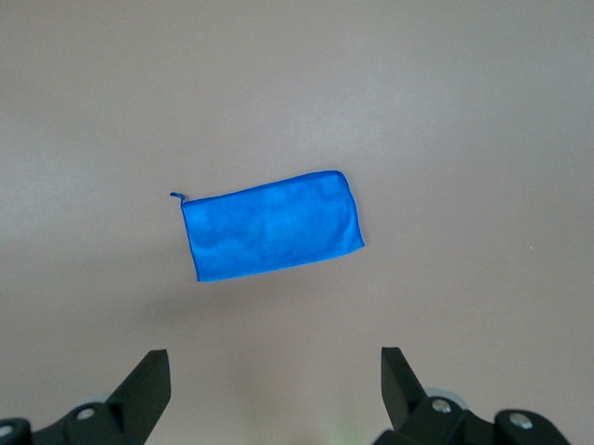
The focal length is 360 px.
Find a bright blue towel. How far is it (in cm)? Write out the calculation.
Position in the image: (293, 222)
Edge pixels: (188, 237), (356, 211)
Size in pixels = sqrt((356 - 188)^2 + (237 - 211)^2) = 170 px
Actual size ≈ 29.7 cm
Depth = focal length * actual size / size in pixels = 360 * 29.7 / 170 = 62.9 cm
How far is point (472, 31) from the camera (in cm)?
58.6
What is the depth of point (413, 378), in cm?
12.2
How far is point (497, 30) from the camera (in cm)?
58.5
